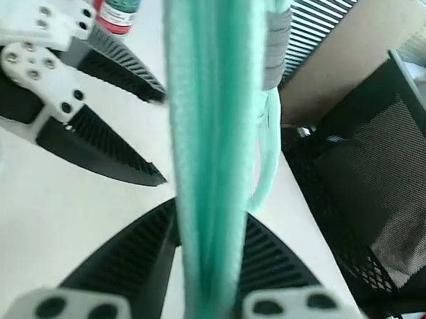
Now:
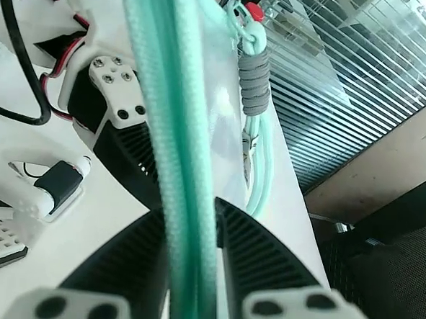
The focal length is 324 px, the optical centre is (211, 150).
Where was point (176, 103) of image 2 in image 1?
moved
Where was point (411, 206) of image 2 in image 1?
[365, 97]
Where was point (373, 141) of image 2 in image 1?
[321, 39]
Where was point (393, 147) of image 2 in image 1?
[342, 41]
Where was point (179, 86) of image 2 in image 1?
moved
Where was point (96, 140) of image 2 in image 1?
moved
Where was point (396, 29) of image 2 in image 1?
out of view
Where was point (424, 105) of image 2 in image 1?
out of view
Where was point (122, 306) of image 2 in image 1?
on the gripper
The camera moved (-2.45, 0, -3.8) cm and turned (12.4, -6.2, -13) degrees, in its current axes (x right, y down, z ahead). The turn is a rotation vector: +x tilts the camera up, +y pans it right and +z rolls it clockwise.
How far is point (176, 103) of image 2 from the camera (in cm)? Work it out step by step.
Match in image 1: it moved, so can't triangulate
Depth by eye ≈ 9.3 cm
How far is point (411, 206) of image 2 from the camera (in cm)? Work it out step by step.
Match in image 1: (365, 97)
Lens distortion: small
With the camera's turn undone = (365, 97) rotated by (-12.4, 6.2, 13) degrees = (411, 208)
Shift in y = 208 - 206 = 2 px, too small to triangulate
Depth by eye ≈ 72.7 cm
